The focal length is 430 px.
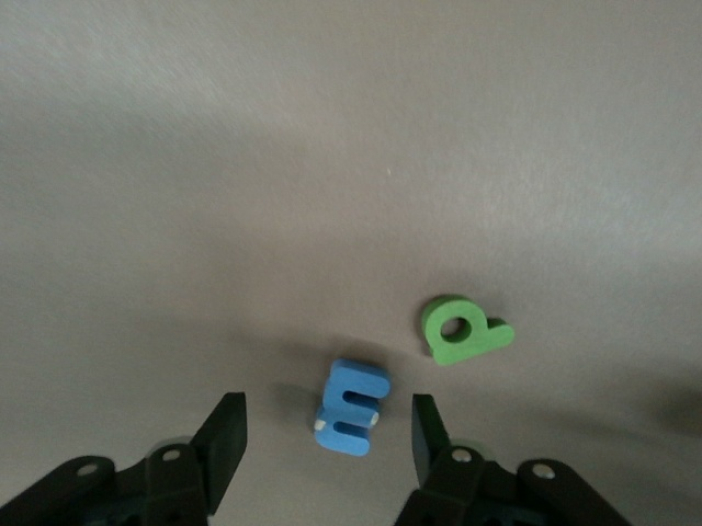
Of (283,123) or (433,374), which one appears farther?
(433,374)

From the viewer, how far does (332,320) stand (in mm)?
165

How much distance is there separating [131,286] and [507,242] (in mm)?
144

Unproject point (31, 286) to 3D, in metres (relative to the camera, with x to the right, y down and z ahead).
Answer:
(-0.123, 0.007, 0.160)

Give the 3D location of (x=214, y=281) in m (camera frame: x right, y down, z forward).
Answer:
(-0.053, 0.005, 0.161)

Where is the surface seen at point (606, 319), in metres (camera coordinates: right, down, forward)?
(0.100, 0.021, 0.167)

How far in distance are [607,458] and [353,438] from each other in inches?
4.34

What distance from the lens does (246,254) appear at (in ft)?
0.522

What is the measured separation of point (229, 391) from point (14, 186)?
4.29 inches

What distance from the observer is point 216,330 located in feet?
0.542

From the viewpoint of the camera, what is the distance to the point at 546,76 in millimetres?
148

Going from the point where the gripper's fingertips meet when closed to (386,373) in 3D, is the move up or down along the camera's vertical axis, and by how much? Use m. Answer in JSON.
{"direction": "up", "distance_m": 0.020}

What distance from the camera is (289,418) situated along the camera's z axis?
174 millimetres

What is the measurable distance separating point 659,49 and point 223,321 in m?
0.186

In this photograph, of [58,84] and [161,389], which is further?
[161,389]

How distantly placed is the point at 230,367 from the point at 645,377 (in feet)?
0.554

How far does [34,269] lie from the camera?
0.159 m

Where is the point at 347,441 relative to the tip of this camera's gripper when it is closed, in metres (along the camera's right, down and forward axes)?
(0.007, 0.007, 0.004)

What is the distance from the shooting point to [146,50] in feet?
0.472

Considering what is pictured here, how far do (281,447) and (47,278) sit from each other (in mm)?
112

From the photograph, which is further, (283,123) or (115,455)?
(115,455)

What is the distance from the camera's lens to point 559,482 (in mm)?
100

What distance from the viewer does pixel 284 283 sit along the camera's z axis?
16.2cm

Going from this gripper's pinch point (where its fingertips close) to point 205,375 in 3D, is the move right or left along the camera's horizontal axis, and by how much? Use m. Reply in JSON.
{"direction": "left", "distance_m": 0.049}

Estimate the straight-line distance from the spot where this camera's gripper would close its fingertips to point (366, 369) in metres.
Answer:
0.027
